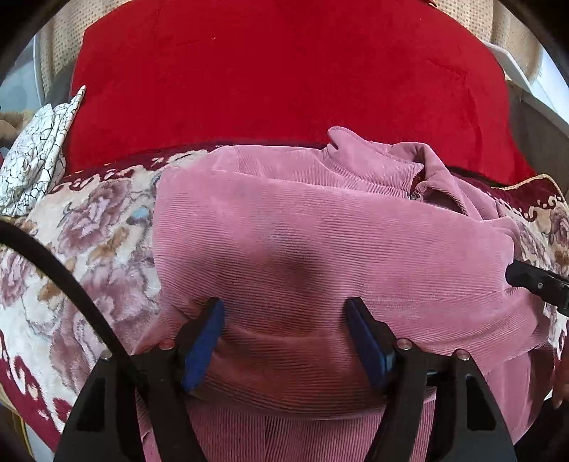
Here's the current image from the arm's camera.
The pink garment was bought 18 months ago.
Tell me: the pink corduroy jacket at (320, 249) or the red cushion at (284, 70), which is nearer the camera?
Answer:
The pink corduroy jacket.
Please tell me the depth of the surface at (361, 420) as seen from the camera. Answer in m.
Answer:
0.078 metres.
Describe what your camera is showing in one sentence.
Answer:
A pink garment lies loosely folded on a floral-patterned surface in front of a red cushion, with two gripper fingers reaching in from the bottom.
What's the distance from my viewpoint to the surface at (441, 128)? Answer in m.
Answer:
0.317 metres.
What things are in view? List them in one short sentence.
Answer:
I can see a pink garment, a red cushion, a floral-patterned fabric surface, a white cloth with dark lines, and gripper fingers.
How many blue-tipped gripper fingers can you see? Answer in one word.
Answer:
Two
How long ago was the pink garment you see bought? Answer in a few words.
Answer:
18 months ago
